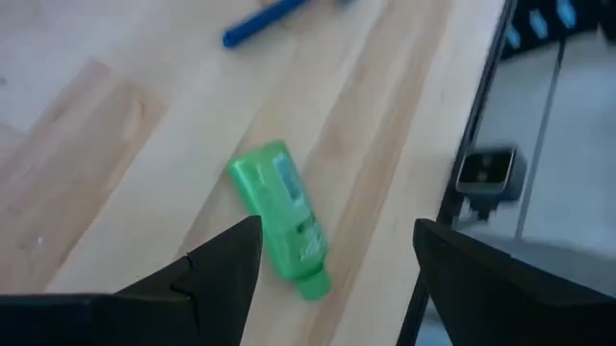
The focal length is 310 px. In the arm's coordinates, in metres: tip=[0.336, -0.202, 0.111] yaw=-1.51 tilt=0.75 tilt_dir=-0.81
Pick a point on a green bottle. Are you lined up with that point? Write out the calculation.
Green bottle: at (262, 171)
Spot straight below the gripper: (233, 221)
Offset right in the picture: about 0.006 m
Offset up in the picture: about 0.029 m
Picture right, in the arm's axes = (cos(yaw), sin(yaw)) = (cos(-1.51), sin(-1.51)) = (0.061, -0.998)
Picture up, in the arm's axes = (-sin(yaw), cos(yaw)) = (0.998, 0.061)
Move = offset right * picture right + offset up * picture up = 0.006 * (0.061, -0.998) + 0.029 * (0.998, 0.061) = (0.029, -0.004) m
Goal = tip + move = (0.336, -0.202) + (0.029, -0.004) = (0.365, -0.206) m
Distance to move = sqrt(0.029^2 + (-0.004)^2) = 0.029 m
Lined up (within 0.02 m)? 0.029 >= 0.02, so no
